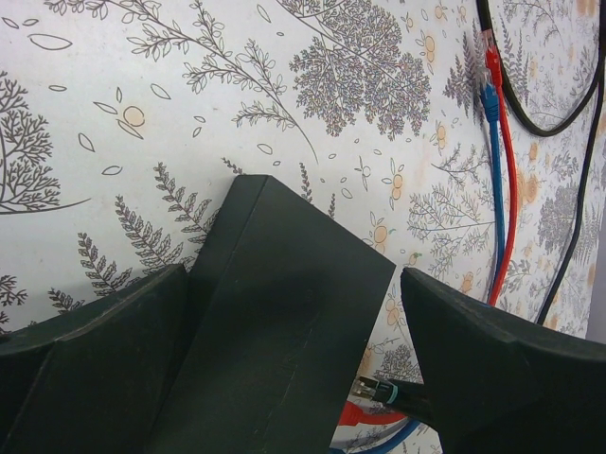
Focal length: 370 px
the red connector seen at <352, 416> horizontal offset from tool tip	right by 3.5 cm
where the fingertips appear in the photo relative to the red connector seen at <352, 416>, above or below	above
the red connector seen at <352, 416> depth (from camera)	21.5 cm
